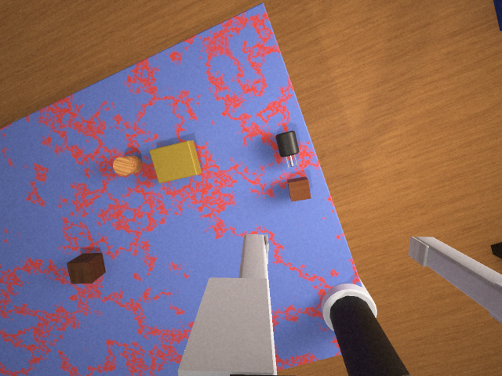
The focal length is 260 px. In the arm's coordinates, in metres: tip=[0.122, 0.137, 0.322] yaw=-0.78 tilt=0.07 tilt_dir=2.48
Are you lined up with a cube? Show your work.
Cube: pixel (299, 189)
Spot straight below the gripper: (295, 175)
Error right in the image ≈ 0.003 m
Error up in the image ≈ -0.016 m
Image right, in the arm's axes = (cos(yaw), sin(yaw)) = (cos(-0.78), sin(-0.78)) = (0.711, -0.703)
Image up, in the arm's axes = (-sin(yaw), cos(yaw)) = (0.703, 0.711)
Move = error right × image right + error up × image up = 0.003 × (0.711, -0.703) + (-0.016) × (0.703, 0.711) = (-0.009, -0.013) m
New position = tip + move = (0.122, 0.137) + (-0.009, -0.013) = (0.113, 0.124) m
Length of the move = √((-0.009)² + (-0.013)²) = 0.016 m
Lined up (within 0.02 m)? 0.016 < 0.02, so yes
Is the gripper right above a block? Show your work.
Block: pixel (176, 161)
Spot straight below the gripper: (295, 175)
Error right in the image ≈ -0.189 m
Error up in the image ≈ 0.022 m
Image right, in the arm's axes = (cos(yaw), sin(yaw)) = (cos(-0.78), sin(-0.78)) = (0.711, -0.703)
Image up, in the arm's axes = (-sin(yaw), cos(yaw)) = (0.703, 0.711)
Move = error right × image right + error up × image up = -0.189 × (0.711, -0.703) + 0.022 × (0.703, 0.711) = (-0.119, 0.149) m
New position = tip + move = (0.122, 0.137) + (-0.119, 0.149) = (0.003, 0.286) m
Length of the move = √((-0.119)² + 0.149²) = 0.191 m
Lined up (within 0.02 m)? 0.191 ≥ 0.02, so no
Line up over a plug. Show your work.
Plug: pixel (288, 146)
Spot straight below the gripper: (295, 175)
Error right in the image ≈ -0.016 m
Error up in the image ≈ 0.049 m
Image right, in the arm's axes = (cos(yaw), sin(yaw)) = (cos(-0.78), sin(-0.78)) = (0.711, -0.703)
Image up, in the arm's axes = (-sin(yaw), cos(yaw)) = (0.703, 0.711)
Move = error right × image right + error up × image up = -0.016 × (0.711, -0.703) + 0.049 × (0.703, 0.711) = (0.023, 0.046) m
New position = tip + move = (0.122, 0.137) + (0.023, 0.046) = (0.145, 0.183) m
Length of the move = √(0.023² + 0.046²) = 0.051 m
Lined up before the move (within 0.02 m)? 0.051 ≥ 0.02, so no
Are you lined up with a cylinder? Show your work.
Cylinder: pixel (127, 165)
Spot straight below the gripper: (295, 175)
Error right in the image ≈ -0.266 m
Error up in the image ≈ 0.016 m
Image right, in the arm's axes = (cos(yaw), sin(yaw)) = (cos(-0.78), sin(-0.78)) = (0.711, -0.703)
Image up, in the arm's axes = (-sin(yaw), cos(yaw)) = (0.703, 0.711)
Move = error right × image right + error up × image up = -0.266 × (0.711, -0.703) + 0.016 × (0.703, 0.711) = (-0.178, 0.198) m
New position = tip + move = (0.122, 0.137) + (-0.178, 0.198) = (-0.056, 0.335) m
Length of the move = √((-0.178)² + 0.198²) = 0.266 m
Lined up (within 0.02 m)? 0.266 ≥ 0.02, so no
